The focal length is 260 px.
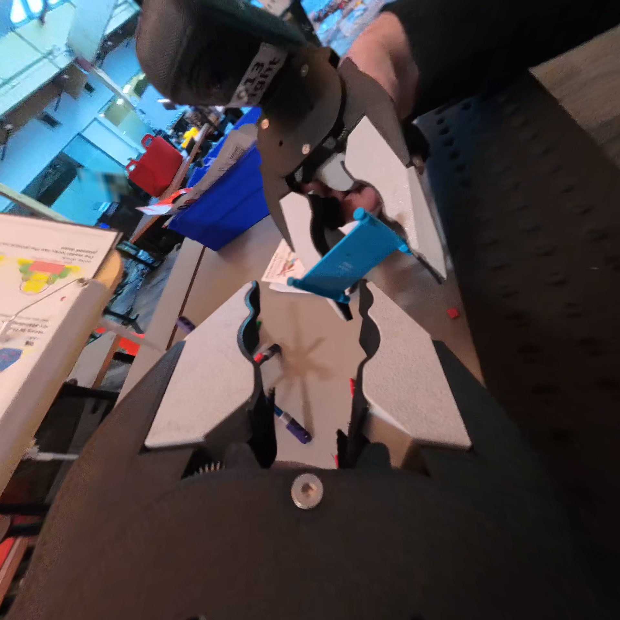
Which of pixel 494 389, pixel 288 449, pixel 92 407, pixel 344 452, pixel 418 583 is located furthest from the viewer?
pixel 92 407

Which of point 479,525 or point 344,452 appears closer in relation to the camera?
point 479,525

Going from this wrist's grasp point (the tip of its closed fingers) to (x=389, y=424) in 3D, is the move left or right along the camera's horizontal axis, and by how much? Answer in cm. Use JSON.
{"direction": "right", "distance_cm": 2.0}

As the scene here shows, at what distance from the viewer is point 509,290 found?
16.4 centimetres

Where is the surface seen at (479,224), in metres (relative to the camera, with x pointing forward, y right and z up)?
(0.197, 0.128, 0.065)

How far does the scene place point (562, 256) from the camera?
0.154m

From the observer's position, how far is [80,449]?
111.3cm

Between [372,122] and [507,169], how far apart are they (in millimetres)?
131

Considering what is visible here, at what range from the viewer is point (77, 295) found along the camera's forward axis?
0.278m

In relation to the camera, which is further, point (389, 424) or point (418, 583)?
point (389, 424)

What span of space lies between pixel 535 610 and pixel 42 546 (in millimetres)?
79

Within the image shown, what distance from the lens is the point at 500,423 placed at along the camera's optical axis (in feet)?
0.213

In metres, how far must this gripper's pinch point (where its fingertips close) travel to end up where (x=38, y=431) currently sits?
1.515

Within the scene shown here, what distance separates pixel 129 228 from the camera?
2.888 meters

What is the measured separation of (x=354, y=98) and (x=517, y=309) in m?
0.156

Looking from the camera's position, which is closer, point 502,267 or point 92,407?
point 502,267

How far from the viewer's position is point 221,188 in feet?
1.414

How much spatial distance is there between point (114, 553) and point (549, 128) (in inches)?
12.37

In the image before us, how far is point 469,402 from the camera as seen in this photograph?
7.0 centimetres

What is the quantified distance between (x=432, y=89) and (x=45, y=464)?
1.601m

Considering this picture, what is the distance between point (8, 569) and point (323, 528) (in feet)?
5.992

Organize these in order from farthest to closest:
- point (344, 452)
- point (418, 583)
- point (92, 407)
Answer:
1. point (92, 407)
2. point (344, 452)
3. point (418, 583)

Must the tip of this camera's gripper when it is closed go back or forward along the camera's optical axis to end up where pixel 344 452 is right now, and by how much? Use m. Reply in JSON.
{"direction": "forward", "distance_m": 0.048}

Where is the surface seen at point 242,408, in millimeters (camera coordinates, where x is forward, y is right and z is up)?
(69, -18, -26)

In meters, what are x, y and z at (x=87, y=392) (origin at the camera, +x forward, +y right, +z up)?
(1.196, -1.021, -0.381)

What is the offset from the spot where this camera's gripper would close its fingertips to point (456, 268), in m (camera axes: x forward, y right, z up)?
(0.049, 0.113, 0.016)

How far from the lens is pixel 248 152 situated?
1.243 feet
